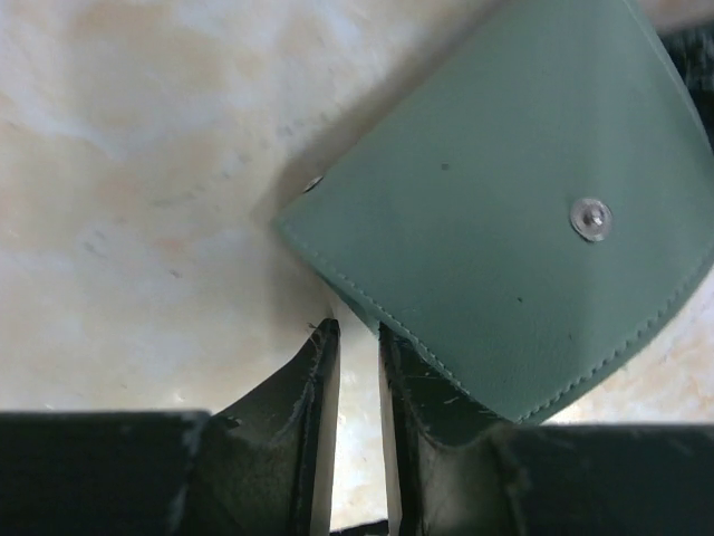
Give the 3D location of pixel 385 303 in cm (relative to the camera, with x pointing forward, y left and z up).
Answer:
(13.0, -0.8, -0.9)

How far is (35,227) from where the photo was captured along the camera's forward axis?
0.112 metres

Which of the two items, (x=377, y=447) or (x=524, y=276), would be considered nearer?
(x=524, y=276)

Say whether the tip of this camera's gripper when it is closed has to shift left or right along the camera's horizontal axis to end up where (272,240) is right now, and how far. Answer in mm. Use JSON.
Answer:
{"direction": "left", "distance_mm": 24}

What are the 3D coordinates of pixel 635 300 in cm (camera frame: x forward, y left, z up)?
(13.0, -7.6, -0.9)

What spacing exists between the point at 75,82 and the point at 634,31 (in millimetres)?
132

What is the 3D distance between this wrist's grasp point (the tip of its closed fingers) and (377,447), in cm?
6.0

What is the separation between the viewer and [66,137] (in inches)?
4.20

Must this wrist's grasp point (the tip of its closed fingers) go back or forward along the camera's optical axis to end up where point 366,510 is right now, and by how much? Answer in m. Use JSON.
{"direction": "forward", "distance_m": 0.047}

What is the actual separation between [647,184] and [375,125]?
0.074 metres

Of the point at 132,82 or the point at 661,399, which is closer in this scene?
the point at 132,82

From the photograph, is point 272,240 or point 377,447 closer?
point 272,240

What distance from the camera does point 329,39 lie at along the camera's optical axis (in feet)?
0.383

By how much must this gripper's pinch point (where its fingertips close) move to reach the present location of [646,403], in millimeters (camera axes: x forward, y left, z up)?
(85, -142, -47)

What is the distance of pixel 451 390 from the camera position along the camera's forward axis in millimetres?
95

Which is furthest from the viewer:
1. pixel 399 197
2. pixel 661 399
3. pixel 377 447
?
pixel 661 399

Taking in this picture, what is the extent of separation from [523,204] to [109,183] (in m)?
0.104

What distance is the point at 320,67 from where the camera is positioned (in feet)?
0.390

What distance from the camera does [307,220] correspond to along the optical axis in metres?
0.127

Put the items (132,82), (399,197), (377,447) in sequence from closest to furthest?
(132,82)
(399,197)
(377,447)

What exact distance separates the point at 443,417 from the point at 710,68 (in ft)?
0.381

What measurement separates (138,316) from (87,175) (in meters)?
0.039

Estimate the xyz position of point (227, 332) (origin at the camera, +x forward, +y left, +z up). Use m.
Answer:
(0.141, 0.038, -0.019)

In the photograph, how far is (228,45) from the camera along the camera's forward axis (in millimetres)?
110

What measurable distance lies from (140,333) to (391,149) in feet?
0.277

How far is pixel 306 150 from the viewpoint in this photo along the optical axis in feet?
0.414

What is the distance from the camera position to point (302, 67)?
11.8 cm
